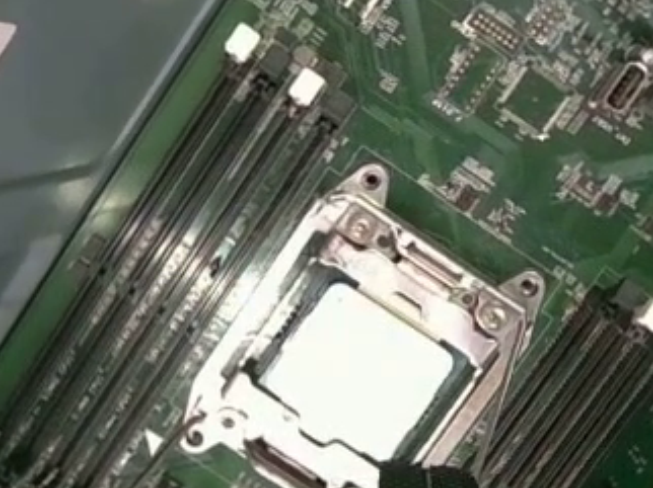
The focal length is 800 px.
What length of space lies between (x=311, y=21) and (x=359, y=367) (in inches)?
4.01

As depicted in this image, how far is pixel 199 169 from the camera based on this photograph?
0.777 feet

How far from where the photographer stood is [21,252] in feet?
0.714

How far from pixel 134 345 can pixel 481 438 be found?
10.8 centimetres

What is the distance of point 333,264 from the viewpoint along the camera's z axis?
23.4 cm

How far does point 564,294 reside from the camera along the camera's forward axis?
9.40 inches

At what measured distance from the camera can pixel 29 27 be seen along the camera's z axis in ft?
0.448

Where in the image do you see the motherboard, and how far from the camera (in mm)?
(585, 102), 229 mm

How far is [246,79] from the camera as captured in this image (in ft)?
0.758

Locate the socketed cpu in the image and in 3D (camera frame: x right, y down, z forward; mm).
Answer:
(351, 367), at (8, 36, 237)

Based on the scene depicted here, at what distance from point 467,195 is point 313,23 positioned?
0.068 m

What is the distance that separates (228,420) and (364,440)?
0.041 metres

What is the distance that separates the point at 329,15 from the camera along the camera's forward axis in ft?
0.752

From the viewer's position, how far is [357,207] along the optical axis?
233mm

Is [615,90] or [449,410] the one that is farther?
[449,410]

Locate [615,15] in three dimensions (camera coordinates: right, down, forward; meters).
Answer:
(0.084, -0.067, 0.224)

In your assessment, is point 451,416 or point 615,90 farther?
point 451,416

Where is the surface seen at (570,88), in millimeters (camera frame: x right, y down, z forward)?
(72, -46, 228)

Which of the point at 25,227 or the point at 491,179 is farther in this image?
the point at 491,179
